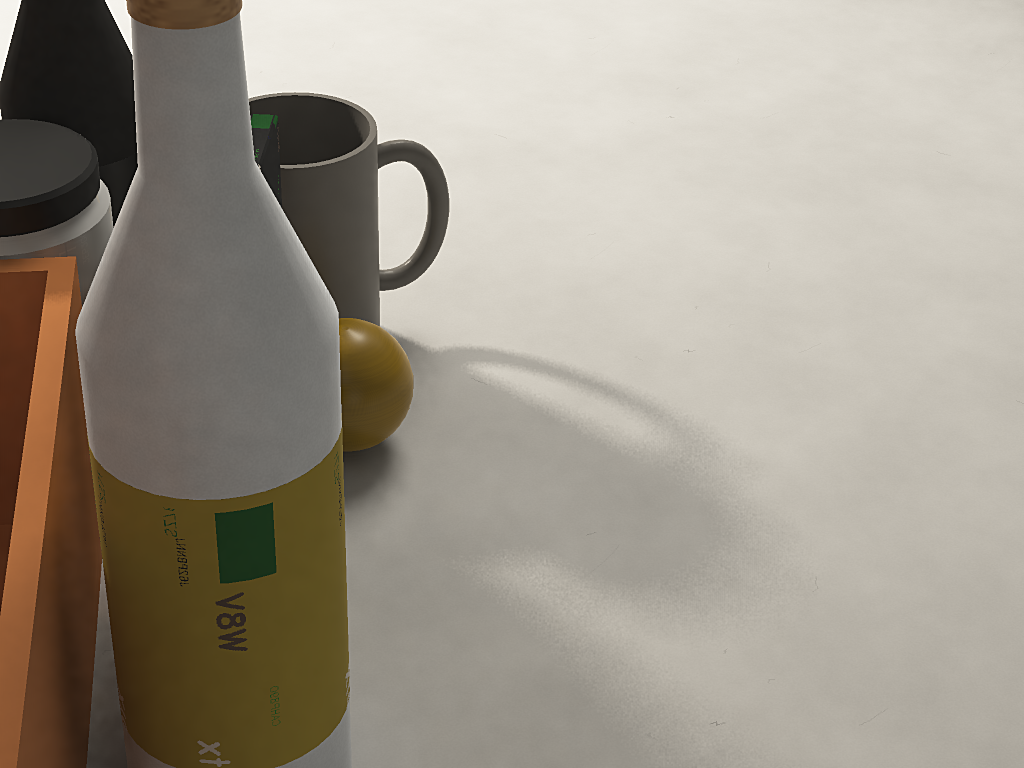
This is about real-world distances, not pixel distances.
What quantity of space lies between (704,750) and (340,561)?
0.16 meters

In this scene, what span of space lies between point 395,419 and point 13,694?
30.2cm

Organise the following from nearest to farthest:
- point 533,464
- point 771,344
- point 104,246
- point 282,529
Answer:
point 282,529, point 104,246, point 533,464, point 771,344

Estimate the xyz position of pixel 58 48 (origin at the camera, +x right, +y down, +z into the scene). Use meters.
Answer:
(-0.181, -0.134, 0.765)

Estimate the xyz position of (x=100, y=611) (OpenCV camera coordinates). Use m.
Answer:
(-0.157, 0.087, 0.732)

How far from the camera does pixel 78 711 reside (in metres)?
0.65

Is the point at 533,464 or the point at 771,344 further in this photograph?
the point at 771,344

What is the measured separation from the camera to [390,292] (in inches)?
36.70

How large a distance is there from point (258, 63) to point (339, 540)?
24.09 inches

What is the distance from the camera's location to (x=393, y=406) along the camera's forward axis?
2.615 ft

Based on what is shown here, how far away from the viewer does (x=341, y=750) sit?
637 millimetres

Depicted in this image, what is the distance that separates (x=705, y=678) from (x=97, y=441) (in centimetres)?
26.3

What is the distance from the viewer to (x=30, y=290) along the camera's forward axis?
0.71 metres

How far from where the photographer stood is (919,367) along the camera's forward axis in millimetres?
889

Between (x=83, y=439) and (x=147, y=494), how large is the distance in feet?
0.56

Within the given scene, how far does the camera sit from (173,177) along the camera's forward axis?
515 mm

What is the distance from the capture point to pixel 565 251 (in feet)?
3.18

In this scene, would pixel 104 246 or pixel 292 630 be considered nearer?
pixel 292 630

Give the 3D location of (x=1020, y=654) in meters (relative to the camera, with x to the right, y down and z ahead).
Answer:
(0.193, 0.102, 0.726)

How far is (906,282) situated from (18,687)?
0.56m

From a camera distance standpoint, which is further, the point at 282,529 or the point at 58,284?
the point at 58,284

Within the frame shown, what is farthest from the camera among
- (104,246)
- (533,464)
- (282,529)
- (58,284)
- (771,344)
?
(771,344)

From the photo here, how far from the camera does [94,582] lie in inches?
28.50
